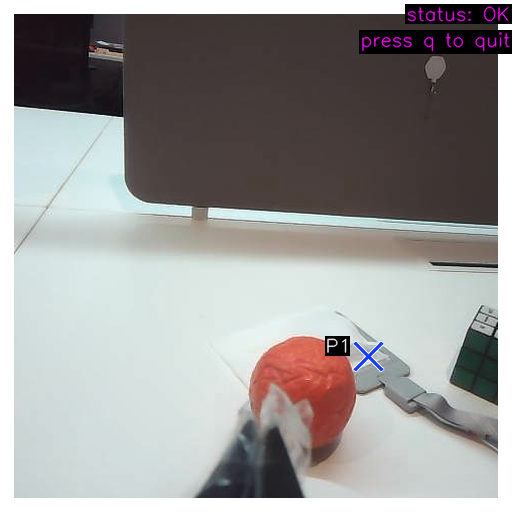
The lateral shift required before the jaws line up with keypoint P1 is 65 millimeters to the right.
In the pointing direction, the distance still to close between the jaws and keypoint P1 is 256 millimeters.
